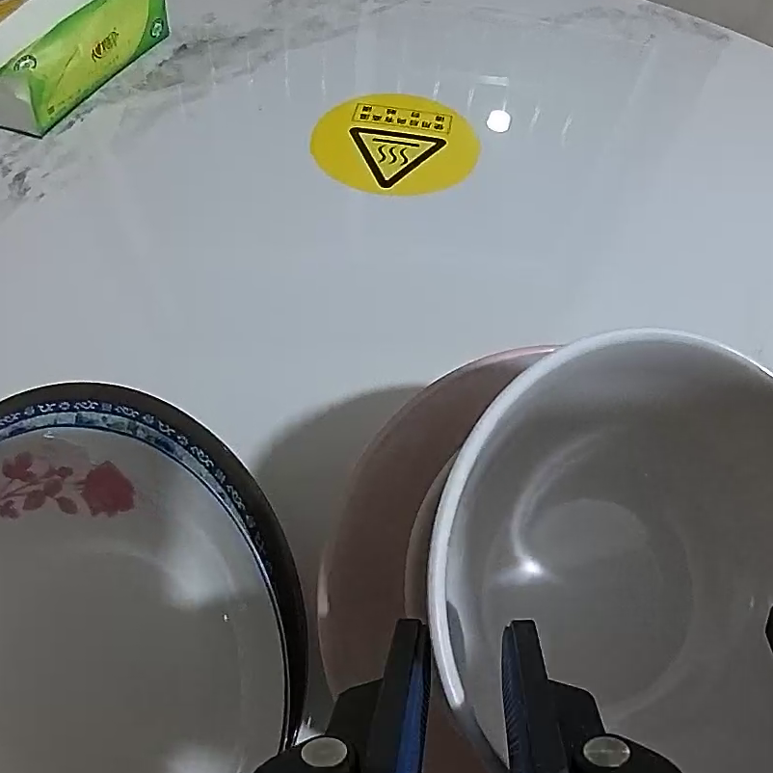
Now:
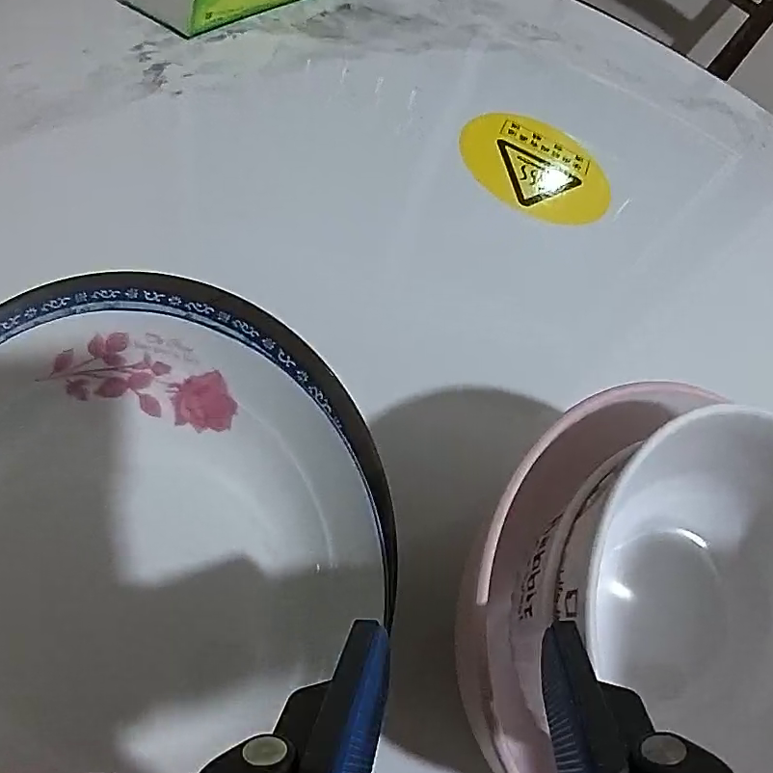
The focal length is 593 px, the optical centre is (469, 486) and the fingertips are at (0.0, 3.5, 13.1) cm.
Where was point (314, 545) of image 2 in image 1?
[222, 591]
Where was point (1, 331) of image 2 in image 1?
out of view
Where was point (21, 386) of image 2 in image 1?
out of view
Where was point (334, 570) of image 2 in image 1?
[244, 610]
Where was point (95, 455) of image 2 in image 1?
[40, 559]
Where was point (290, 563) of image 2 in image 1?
[210, 612]
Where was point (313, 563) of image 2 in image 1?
[225, 609]
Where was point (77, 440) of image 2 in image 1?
[20, 552]
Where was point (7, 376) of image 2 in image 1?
out of view
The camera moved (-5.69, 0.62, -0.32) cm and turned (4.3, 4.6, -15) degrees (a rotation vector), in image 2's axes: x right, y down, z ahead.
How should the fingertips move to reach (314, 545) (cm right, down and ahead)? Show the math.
In image 1: (222, 591)
Lens distortion: too large to triangulate
Depth ≈ 18.1 cm
Right of the camera = (x - centre x) × depth / focal length = (314 - 469) × 18.1 / 593 = -4.7 cm
Down from the camera = (y - centre y) × depth / focal length = (545 - 486) × 18.1 / 593 = 1.8 cm
From the fingertips = (right, down, depth) - fingertips = (-4.7, 1.8, 18.1) - (0.0, 3.5, 13.1) = (-4.7, -1.7, 5.0) cm
Is that point where the fingertips would close? no
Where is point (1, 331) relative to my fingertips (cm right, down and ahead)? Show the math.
In image 1: out of view, so can't triangulate
Depth ≈ 14.9 cm
Right of the camera ≈ -15.8 cm
Down from the camera ≈ -5.3 cm
From the fingertips = (right, down, depth) - fingertips = (-15.8, -5.3, 14.9) - (0.0, 3.5, 13.1) = (-15.8, -8.8, 1.8) cm
Is that point where the fingertips would close? no
